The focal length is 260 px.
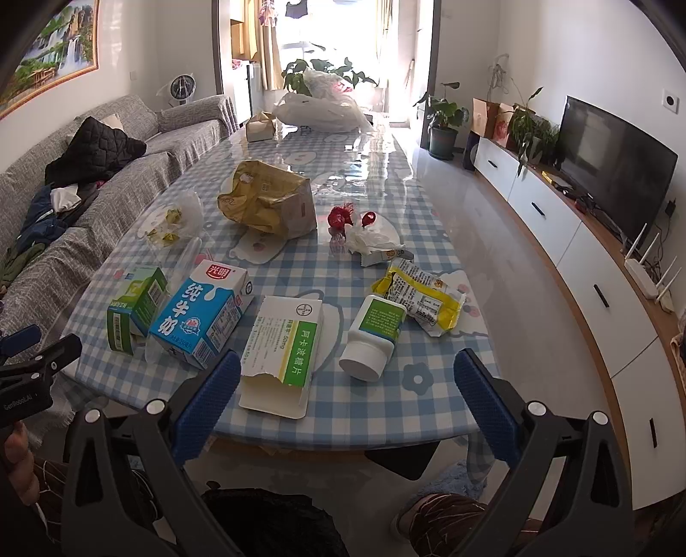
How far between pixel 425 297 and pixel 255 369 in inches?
7.31

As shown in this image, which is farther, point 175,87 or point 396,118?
point 396,118

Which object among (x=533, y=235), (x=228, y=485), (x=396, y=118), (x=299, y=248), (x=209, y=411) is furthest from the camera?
(x=396, y=118)

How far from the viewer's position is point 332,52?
2177 mm

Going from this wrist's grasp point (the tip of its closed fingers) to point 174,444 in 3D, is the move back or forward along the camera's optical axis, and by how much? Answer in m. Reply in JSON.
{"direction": "back", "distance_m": 0.078}

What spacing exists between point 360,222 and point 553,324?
1.005 meters

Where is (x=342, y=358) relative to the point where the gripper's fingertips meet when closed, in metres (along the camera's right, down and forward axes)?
(-0.007, 0.028, 0.078)

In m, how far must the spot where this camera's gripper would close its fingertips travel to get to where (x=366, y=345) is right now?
0.081

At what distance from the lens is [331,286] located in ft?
0.999

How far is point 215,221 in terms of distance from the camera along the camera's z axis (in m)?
0.404

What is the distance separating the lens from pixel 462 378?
0.322ft

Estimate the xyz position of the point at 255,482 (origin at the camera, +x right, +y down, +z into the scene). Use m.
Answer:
(-0.234, 0.505, 0.481)

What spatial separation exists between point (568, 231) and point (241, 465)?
4.754 feet

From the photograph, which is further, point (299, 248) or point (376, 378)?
point (299, 248)

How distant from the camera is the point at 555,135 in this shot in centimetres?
98.4

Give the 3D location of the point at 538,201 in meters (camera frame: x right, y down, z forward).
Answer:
(0.955, -0.394, 1.047)

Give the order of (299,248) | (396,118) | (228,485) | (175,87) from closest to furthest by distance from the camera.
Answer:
1. (299,248)
2. (228,485)
3. (175,87)
4. (396,118)

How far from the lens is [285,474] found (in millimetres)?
509

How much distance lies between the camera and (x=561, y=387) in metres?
0.649

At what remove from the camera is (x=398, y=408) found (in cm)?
20.6

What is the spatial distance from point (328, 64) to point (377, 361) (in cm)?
103.6

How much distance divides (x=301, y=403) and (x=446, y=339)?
0.509 feet

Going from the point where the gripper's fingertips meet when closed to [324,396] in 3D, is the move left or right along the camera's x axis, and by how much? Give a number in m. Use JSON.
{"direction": "left", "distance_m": 0.023}

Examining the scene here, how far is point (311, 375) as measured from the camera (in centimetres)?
22.0

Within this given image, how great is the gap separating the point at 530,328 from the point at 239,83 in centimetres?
323.5

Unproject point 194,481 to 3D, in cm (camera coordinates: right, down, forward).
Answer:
(-40.7, 53.1, 44.7)

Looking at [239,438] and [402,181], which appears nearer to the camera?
[239,438]
